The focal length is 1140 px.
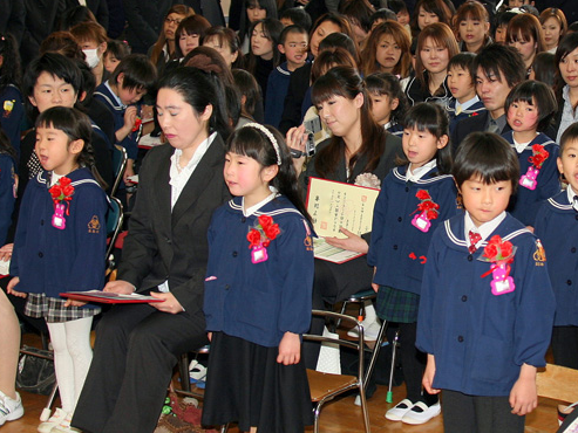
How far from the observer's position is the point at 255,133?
3.80m

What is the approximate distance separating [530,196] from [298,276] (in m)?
1.18

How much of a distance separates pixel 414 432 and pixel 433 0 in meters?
3.50

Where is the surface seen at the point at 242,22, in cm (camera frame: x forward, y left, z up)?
(883, 35, 148)

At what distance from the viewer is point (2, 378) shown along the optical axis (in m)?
4.68

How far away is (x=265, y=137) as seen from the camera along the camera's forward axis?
3.83 metres

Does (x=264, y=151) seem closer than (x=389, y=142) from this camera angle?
Yes

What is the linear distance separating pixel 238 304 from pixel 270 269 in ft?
0.53

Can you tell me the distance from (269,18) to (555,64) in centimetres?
244

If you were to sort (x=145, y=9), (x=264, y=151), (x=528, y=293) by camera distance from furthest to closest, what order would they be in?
(x=145, y=9) > (x=264, y=151) > (x=528, y=293)

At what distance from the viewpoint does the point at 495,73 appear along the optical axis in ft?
16.0

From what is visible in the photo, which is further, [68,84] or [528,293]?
[68,84]

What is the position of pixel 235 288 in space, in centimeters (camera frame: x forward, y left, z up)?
(381, 17, -24)

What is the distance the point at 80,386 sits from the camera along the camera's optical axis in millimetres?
4542

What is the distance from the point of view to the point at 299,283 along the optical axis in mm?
3746

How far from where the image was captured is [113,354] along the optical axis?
4.12 m

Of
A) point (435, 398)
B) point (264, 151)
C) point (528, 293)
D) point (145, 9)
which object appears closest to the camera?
point (528, 293)

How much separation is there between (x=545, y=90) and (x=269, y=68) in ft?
9.84

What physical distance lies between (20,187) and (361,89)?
151 centimetres

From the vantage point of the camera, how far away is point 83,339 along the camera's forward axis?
4.50 meters

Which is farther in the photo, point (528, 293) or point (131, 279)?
point (131, 279)

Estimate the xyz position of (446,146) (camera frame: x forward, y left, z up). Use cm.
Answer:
(436, -60, 27)

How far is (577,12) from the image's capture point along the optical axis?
8.53 meters
